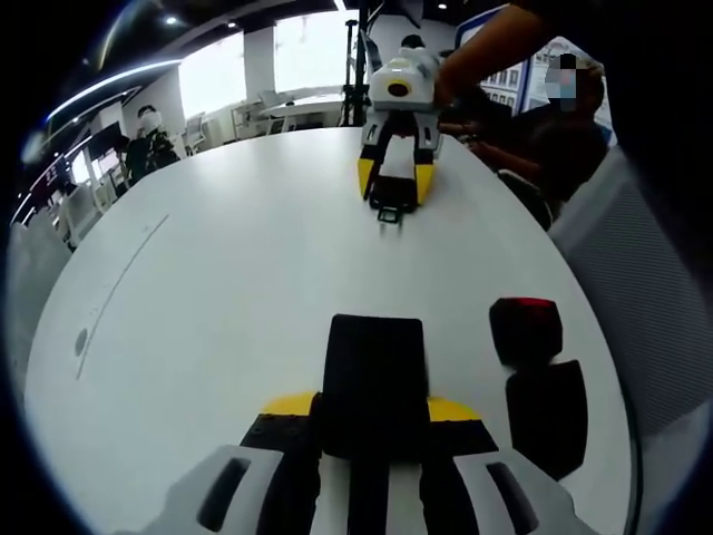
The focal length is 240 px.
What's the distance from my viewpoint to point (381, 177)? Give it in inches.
10.0
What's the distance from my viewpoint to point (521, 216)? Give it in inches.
10.3
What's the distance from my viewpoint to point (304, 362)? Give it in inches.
5.5
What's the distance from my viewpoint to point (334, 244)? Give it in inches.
8.4
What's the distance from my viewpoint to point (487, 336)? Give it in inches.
6.0
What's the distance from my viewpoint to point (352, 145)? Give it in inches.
16.7
